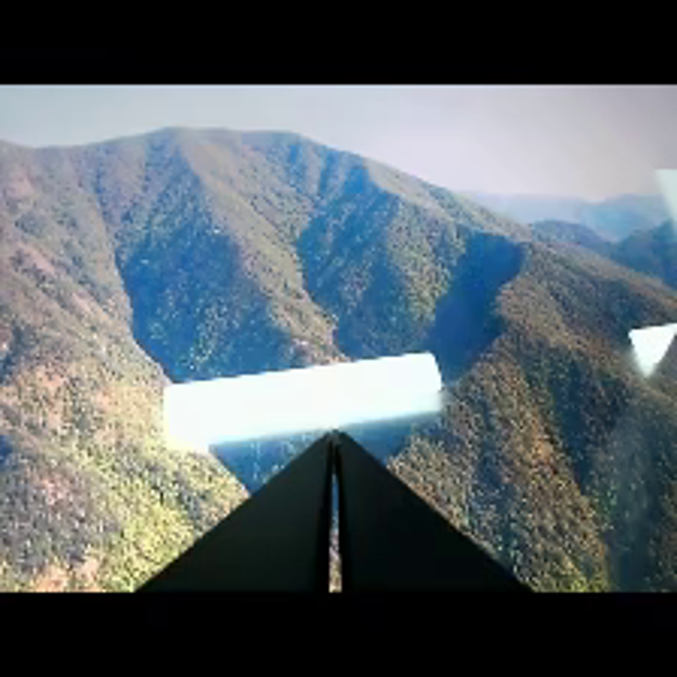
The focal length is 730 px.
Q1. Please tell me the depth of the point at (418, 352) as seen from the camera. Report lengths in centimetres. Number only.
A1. 66.4

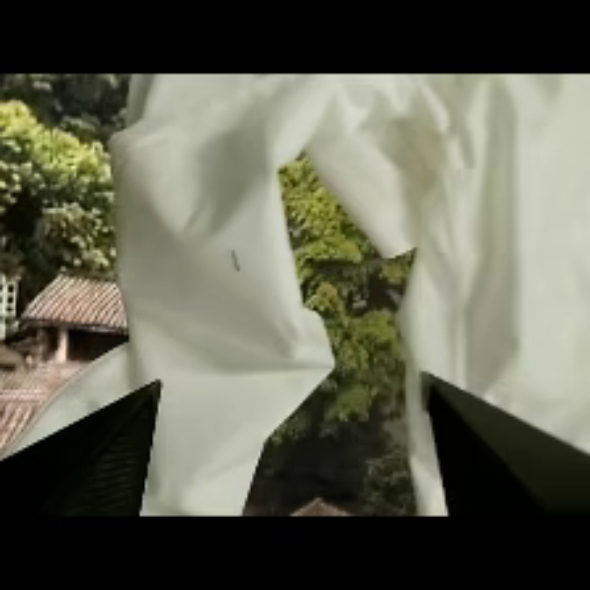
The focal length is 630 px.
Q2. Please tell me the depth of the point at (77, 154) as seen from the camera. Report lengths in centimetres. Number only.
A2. 26.7

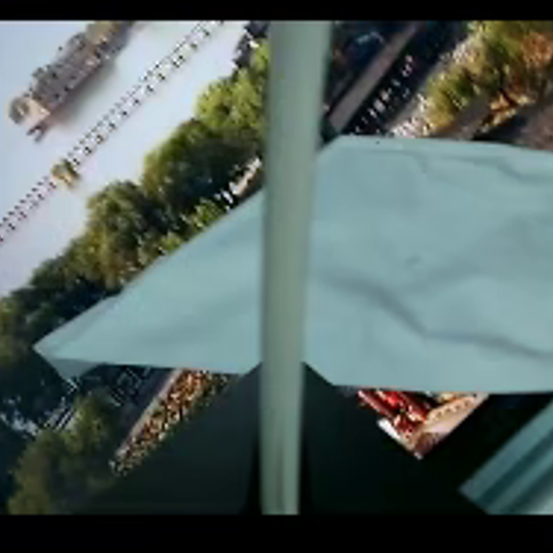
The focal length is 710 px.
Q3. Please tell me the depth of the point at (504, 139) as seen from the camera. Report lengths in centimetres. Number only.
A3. 43.4

